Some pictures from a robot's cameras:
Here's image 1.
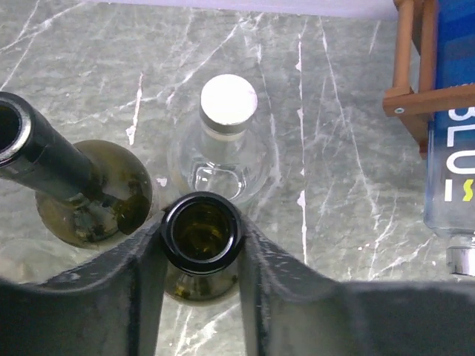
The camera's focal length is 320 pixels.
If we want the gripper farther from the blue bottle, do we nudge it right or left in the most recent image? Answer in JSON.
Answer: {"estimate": "left"}
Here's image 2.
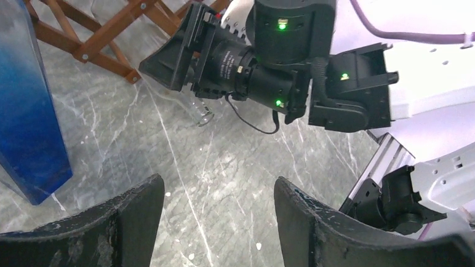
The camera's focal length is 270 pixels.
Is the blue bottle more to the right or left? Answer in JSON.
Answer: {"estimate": "left"}
